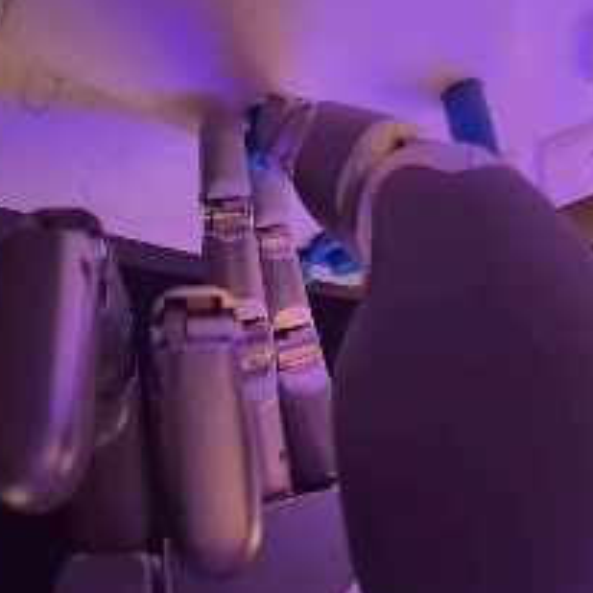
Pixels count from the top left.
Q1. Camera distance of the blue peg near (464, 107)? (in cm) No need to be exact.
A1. The blue peg near (464, 107) appears at a camera distance of 11 cm.

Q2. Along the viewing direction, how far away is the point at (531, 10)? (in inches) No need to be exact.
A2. The camera is separated from the point at (531, 10) by 4 in.

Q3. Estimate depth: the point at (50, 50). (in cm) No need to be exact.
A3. Measured from the camera, the point at (50, 50) is 10 cm away.

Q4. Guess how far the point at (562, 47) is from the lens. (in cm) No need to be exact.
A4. From the lens, the point at (562, 47) is about 12 cm away.

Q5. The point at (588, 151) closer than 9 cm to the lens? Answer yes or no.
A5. no

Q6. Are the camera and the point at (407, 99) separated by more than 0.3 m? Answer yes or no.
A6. no

